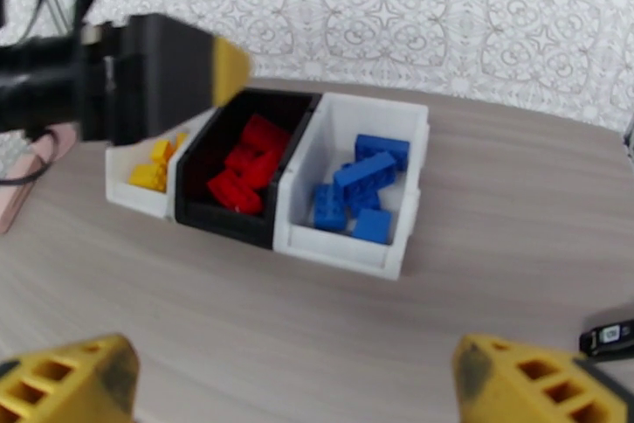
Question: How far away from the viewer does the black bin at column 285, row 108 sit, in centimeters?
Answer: The camera is 43.5 cm from the black bin at column 285, row 108.

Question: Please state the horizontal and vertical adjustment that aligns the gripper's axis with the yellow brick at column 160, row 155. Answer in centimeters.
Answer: The alignment correction needed for the yellow brick at column 160, row 155 in the gripper's frame is 18.4 cm left and 9.4 cm down.

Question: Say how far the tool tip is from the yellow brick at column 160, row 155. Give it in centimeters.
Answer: Around 42.0 cm, I'd say.

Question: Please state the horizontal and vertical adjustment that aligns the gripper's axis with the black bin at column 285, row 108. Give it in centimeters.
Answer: To center the black bin at column 285, row 108 on the tool axis, the gripper moves 1.7 cm left and 3.7 cm down.

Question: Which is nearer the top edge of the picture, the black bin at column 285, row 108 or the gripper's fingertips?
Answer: The black bin at column 285, row 108 is closer to the top edge than the gripper's fingertips.

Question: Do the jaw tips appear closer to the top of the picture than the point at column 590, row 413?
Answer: Yes.

